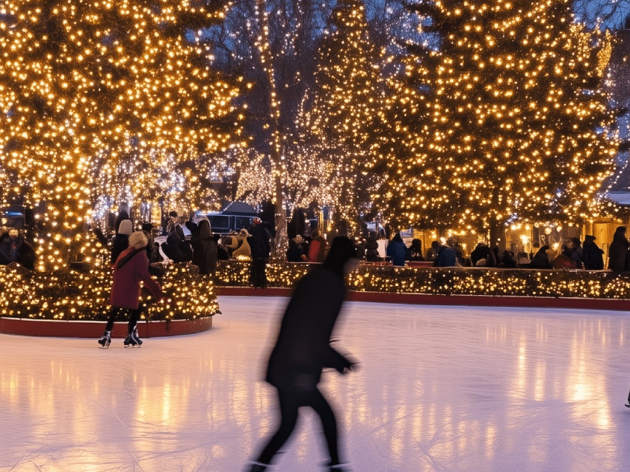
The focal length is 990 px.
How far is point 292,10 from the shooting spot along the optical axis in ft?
120

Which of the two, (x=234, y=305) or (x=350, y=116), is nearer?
(x=234, y=305)

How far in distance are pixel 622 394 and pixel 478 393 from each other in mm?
1581

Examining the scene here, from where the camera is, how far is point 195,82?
19.6m

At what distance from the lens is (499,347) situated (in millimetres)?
15316

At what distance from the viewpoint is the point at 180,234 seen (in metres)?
25.2

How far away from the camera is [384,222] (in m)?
34.6

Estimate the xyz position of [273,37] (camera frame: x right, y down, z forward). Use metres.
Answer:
(-1.58, -7.47, 36.99)

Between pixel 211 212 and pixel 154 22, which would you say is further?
pixel 211 212

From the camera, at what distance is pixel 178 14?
1818cm

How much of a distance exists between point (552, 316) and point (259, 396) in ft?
43.7

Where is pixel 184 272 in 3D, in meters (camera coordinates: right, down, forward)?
(-2.24, 0.64, 17.00)

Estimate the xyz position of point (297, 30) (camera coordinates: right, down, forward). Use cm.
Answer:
(-70, -799, 3814)

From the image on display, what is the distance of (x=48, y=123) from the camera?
16768 mm

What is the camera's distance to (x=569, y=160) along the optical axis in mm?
29547

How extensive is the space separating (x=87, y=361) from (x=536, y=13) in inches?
803

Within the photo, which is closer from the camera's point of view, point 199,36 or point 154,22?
point 154,22

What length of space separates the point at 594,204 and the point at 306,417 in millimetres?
27490

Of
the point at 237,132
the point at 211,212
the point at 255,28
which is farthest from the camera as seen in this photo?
the point at 211,212

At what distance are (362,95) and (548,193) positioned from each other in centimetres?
1830

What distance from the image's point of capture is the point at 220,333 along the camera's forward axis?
53.8 ft

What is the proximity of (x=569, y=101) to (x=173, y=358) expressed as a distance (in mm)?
19278

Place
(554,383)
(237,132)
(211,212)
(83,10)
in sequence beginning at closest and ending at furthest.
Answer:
(554,383)
(83,10)
(237,132)
(211,212)
